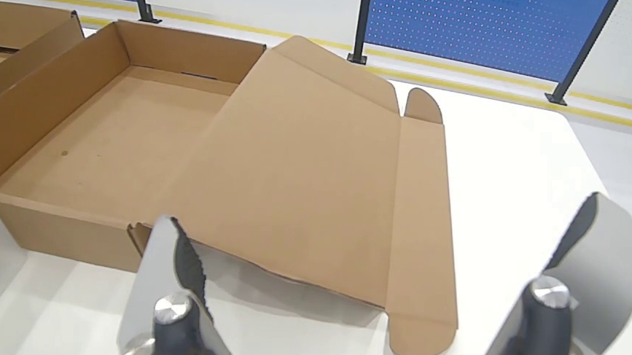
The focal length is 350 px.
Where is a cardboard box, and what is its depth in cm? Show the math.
Pixel: (286, 158)
Opposite edges: (0, 95), (449, 226)
Span in the image = sqrt((449 - 0)^2 + (226 - 95)^2) = 468 px
Real span: about 48.5 cm
Depth = focal length * real span / span in the image = 350 * 48.5 / 468 = 36.3 cm
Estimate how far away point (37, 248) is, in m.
0.28
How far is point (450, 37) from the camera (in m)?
2.34
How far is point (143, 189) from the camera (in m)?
0.35
